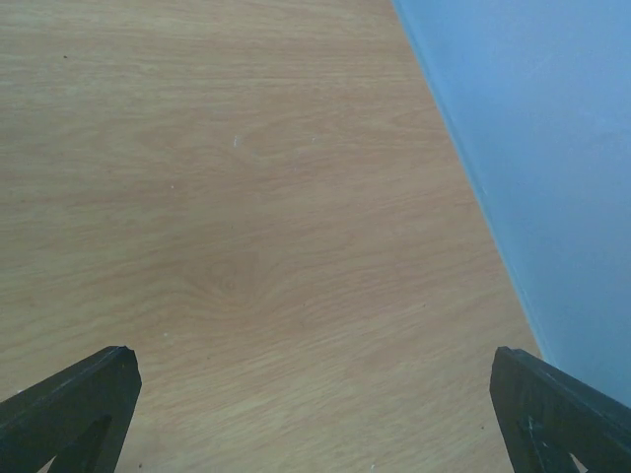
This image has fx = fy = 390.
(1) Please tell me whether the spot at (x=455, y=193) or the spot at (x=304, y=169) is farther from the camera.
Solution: spot at (x=455, y=193)
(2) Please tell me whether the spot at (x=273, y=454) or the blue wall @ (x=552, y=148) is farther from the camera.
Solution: blue wall @ (x=552, y=148)
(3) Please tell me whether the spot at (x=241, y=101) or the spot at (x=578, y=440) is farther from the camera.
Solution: spot at (x=241, y=101)
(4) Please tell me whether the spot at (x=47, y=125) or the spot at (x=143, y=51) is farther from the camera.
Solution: spot at (x=143, y=51)
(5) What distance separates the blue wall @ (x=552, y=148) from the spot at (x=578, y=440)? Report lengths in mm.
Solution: 350
